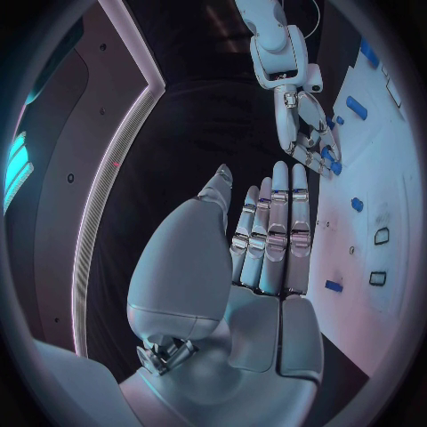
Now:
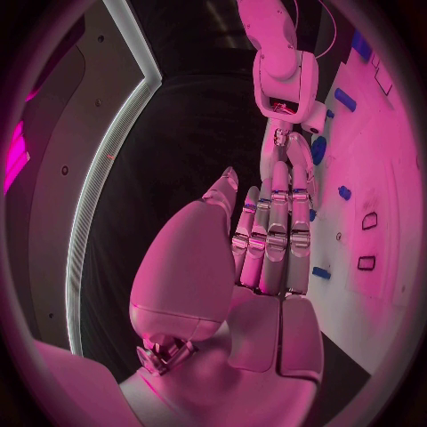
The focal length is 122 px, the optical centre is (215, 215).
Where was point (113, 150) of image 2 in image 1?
[118, 158]
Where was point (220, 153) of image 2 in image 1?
[226, 159]
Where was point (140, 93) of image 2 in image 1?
[144, 100]
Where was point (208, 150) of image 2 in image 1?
[214, 156]
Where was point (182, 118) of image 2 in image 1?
[187, 124]
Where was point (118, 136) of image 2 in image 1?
[123, 143]
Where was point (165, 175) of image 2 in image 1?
[171, 182]
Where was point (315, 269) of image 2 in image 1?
[327, 282]
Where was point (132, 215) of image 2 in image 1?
[139, 223]
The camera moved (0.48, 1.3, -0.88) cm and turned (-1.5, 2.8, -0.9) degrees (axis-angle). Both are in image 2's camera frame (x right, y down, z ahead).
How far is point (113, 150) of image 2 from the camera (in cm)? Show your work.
Match in image 1: (118, 158)
Lens distortion: too large to triangulate
Estimated depth ≈ 84.2 cm
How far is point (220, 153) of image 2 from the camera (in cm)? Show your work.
Match in image 1: (226, 159)
Lens distortion: too large to triangulate
Estimated depth ≈ 67.7 cm
